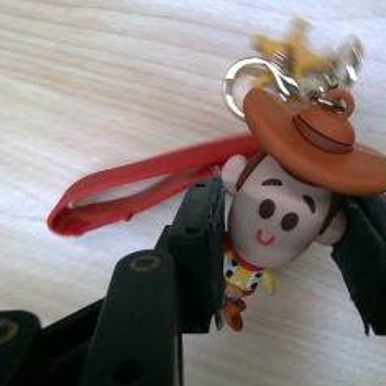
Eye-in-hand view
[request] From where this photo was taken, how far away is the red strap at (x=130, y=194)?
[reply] ~15.1 centimetres
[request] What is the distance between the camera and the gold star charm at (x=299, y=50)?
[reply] ~13.3 centimetres
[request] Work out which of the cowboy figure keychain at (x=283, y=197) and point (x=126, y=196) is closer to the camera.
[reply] the cowboy figure keychain at (x=283, y=197)
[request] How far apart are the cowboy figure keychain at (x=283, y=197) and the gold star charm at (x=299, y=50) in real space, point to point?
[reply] ~7.6 centimetres
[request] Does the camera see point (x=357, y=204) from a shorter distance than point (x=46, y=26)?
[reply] yes
